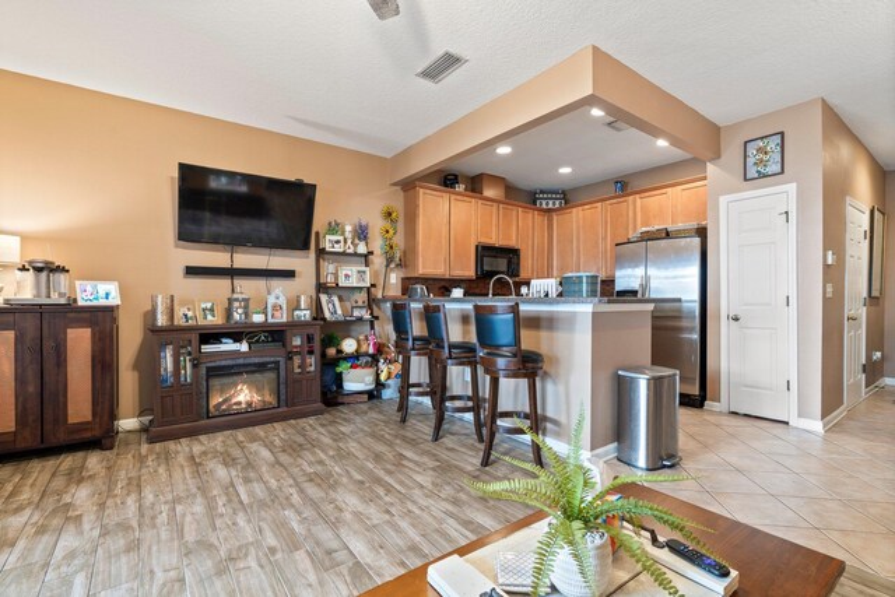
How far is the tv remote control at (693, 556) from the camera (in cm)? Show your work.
Edges: (664, 541), (729, 575)
Real size parallel to the image plane ~ 17.1 cm
Apparent size = sqrt((729 - 664)**2 + (575 - 541)**2) = 73 px
Focal length ~ 410 px
Distance = focal length * real size / apparent size = 410 * 17.1 / 73 = 96.0 cm
